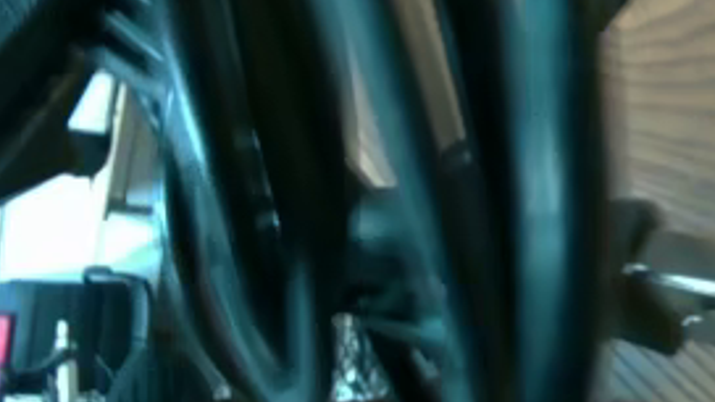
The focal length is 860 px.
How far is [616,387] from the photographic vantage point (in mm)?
321

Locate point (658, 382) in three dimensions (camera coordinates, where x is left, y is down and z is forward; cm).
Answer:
(-11.0, 6.7, 29.9)

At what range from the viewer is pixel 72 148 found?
6.25 inches

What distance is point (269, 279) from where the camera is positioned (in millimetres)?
98

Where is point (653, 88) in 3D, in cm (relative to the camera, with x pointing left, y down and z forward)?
(-11.6, -4.5, 32.0)

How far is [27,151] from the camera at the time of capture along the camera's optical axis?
143mm

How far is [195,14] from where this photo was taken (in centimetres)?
8.6

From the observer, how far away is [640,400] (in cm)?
30.7

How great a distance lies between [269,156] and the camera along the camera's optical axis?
0.306 feet

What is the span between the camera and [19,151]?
14.0 centimetres

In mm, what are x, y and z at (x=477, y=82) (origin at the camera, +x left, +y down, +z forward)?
(-11, -11, 76)

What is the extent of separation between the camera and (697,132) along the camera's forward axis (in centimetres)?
29.4
